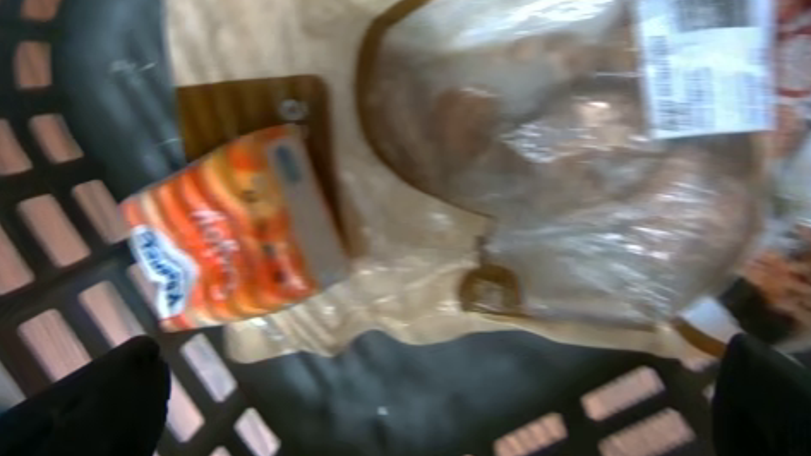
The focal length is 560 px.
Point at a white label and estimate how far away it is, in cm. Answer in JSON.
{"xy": [707, 16], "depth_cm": 16.9}
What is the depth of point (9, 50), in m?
0.191
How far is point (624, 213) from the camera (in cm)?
18.3
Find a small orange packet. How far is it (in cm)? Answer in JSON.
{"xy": [235, 240], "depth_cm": 17.1}
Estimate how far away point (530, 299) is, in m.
0.193
